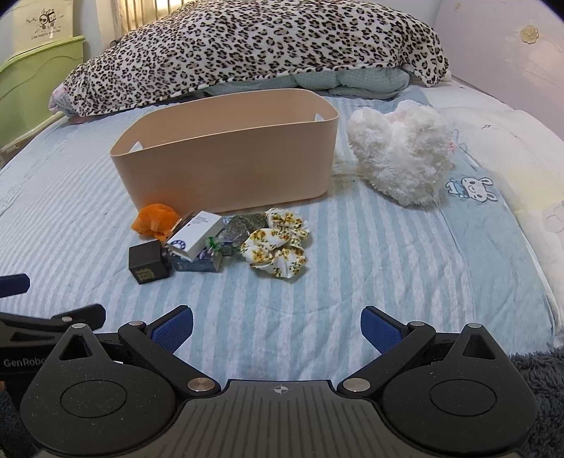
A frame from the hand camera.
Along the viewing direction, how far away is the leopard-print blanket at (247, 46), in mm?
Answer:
607 mm.
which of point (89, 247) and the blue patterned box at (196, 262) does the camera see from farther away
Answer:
Point (89, 247).
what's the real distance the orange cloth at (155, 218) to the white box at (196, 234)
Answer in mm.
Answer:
76 mm.
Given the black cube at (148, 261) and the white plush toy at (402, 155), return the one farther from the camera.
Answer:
The white plush toy.
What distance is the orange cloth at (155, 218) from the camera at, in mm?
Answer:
291 mm.
